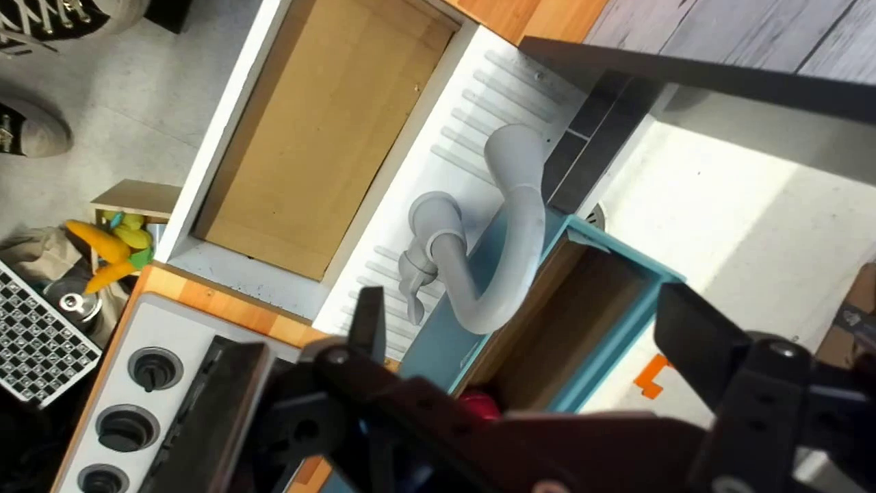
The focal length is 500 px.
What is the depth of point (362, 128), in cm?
52.7
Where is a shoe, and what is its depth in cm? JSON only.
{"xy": [44, 134], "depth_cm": 86.2}
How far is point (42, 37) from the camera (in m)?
0.584
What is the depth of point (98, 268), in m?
0.880
